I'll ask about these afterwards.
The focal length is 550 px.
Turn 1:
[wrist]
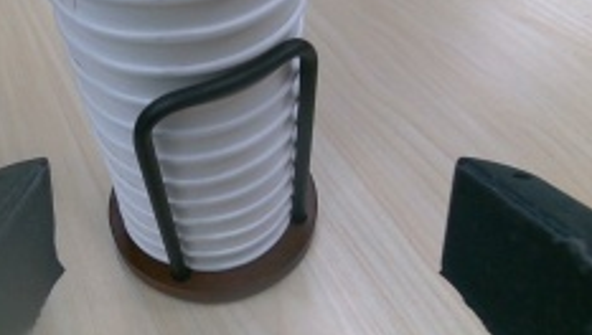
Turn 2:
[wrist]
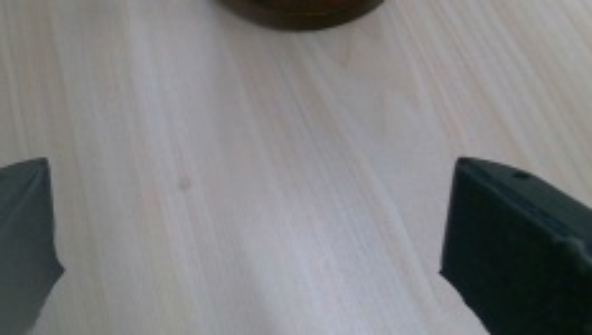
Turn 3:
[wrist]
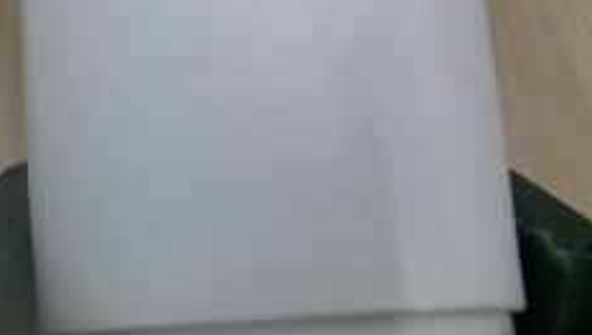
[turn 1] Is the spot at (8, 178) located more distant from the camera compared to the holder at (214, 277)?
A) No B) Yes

A)

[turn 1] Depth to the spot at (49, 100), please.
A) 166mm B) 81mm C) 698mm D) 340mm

D)

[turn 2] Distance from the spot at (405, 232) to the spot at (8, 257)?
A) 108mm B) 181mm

B)

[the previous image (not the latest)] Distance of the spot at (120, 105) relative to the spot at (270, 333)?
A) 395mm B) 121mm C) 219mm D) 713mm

B)

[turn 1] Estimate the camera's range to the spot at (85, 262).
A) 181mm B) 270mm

B)

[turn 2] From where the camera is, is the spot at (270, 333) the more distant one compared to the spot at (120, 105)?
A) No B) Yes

A)

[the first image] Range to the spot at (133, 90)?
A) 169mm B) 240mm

A)

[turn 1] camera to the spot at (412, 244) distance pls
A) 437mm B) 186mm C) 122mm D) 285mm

D)

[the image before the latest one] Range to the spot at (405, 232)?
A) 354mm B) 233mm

B)

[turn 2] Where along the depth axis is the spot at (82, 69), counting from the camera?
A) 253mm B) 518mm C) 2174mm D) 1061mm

A)

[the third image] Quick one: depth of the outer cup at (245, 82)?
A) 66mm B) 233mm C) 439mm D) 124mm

A)

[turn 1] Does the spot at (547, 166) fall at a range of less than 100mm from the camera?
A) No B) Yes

A)

